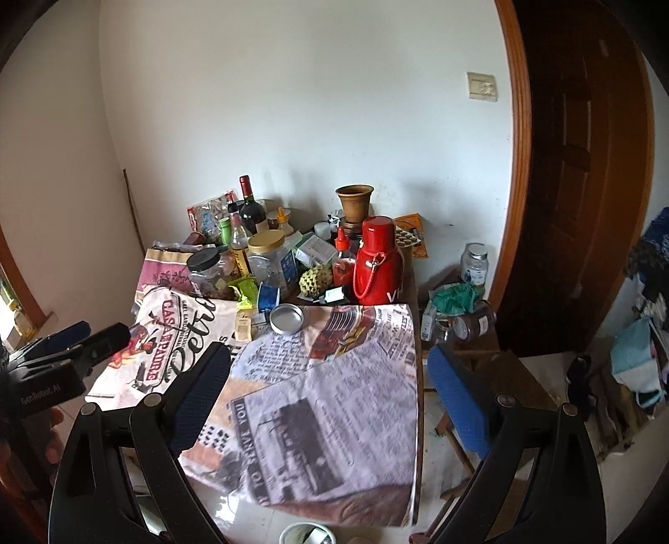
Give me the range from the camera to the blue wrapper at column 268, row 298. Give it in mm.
573mm

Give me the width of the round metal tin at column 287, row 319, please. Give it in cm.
7.7cm

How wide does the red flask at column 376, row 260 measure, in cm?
9.6cm

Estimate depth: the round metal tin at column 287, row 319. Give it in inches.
22.1in

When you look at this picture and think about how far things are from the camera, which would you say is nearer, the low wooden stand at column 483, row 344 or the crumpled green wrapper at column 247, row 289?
the crumpled green wrapper

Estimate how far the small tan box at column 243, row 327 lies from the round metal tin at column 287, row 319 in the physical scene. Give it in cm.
10.0cm

